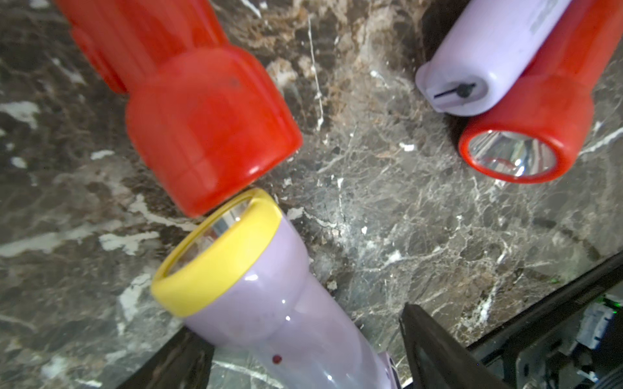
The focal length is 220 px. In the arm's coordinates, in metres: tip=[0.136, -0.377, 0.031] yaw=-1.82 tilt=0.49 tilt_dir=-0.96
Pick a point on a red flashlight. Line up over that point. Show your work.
Red flashlight: pixel (522, 142)
Spot straight below the gripper: (308, 317)
Gap right in the picture ≈ 0.099 m
Gap up in the picture ≈ 0.072 m
Picture right, in the arm's axes = (cos(yaw), sin(yaw)) = (cos(-1.82), sin(-1.82)) = (-0.247, -0.969)
Picture up, in the arm's axes = (-sin(yaw), cos(yaw)) = (0.969, -0.247)
Move = gap right × picture right + gap up × picture up = 0.099 × (-0.247, -0.969) + 0.072 × (0.969, -0.247) = (0.045, -0.114) m
Goal = tip + move = (0.136, -0.377) + (0.045, -0.114) = (0.181, -0.491) m
Length of the move = √(0.045² + (-0.114)²) = 0.123 m
Lined up to begin with (within 0.02 m)? 0.123 ≥ 0.02, so no
